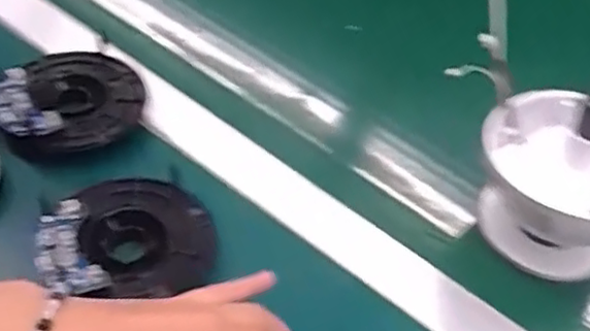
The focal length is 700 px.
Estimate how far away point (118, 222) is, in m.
0.415
